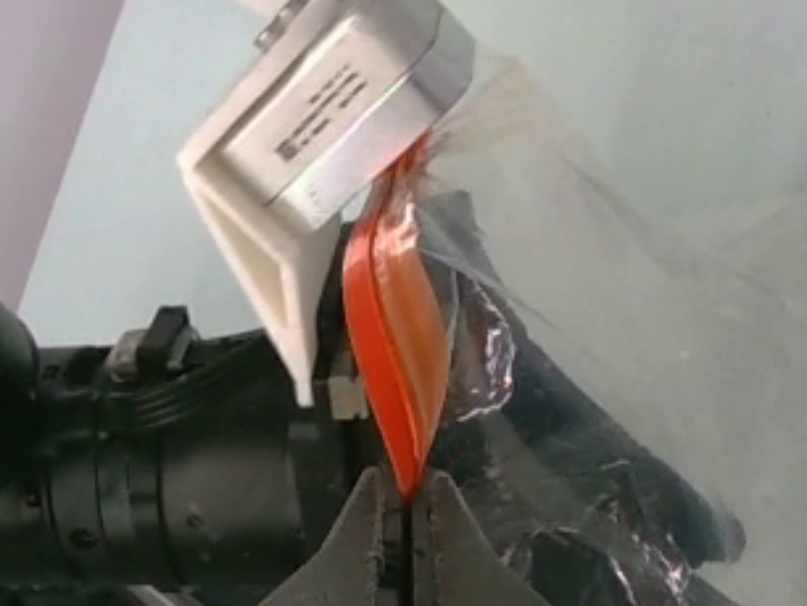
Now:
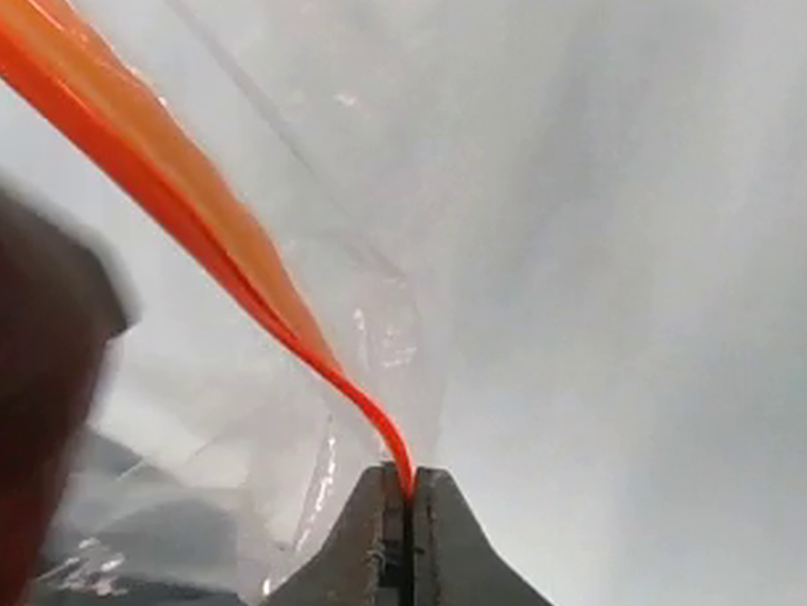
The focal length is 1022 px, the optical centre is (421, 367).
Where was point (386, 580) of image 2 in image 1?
on the gripper
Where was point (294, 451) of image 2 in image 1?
hidden
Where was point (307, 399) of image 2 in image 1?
hidden
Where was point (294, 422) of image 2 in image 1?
hidden
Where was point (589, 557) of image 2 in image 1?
out of view
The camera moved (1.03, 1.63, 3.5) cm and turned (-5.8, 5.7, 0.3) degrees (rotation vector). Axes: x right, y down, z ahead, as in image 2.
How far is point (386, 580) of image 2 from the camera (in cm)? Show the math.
Match in image 1: it moves with the camera, so can't triangulate
Depth ≈ 10.0 cm
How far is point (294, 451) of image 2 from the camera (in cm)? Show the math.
Match in image 1: hidden, so can't triangulate
Depth ≈ 39.7 cm
